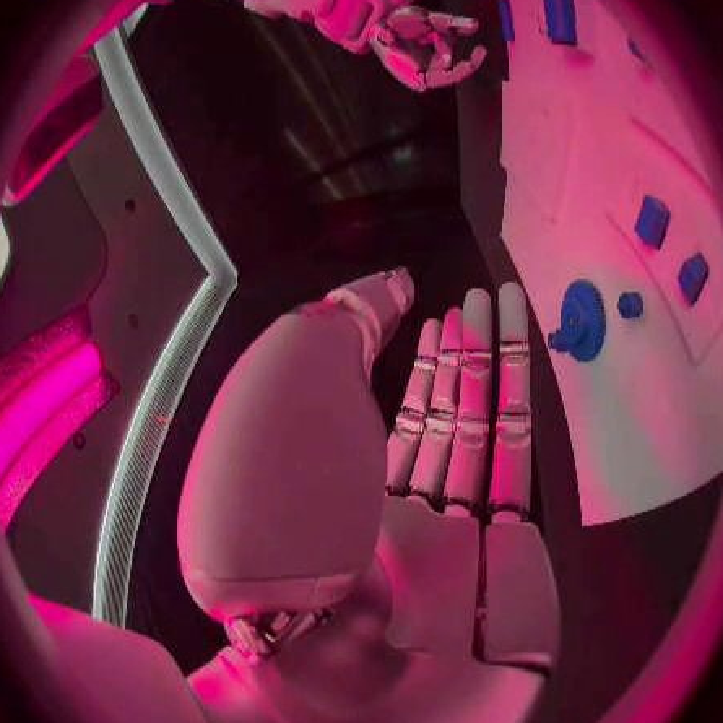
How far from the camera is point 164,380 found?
1159 mm

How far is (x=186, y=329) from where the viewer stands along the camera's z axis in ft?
4.18

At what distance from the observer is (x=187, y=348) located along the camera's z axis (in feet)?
4.17

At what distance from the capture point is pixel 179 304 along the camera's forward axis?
1.29 metres

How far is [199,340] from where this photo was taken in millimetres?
1320

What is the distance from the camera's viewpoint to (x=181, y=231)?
4.327ft

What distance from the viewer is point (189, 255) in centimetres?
137.2
